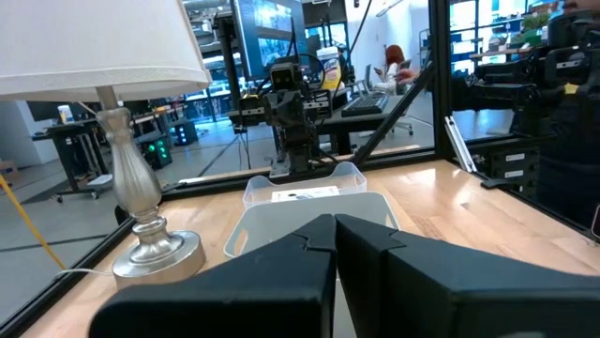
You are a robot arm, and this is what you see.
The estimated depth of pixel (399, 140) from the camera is three hundred fourteen centimetres.
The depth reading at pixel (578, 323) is four centimetres.
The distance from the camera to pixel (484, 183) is fifty-six centimetres.
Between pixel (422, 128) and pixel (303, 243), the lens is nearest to pixel (303, 243).
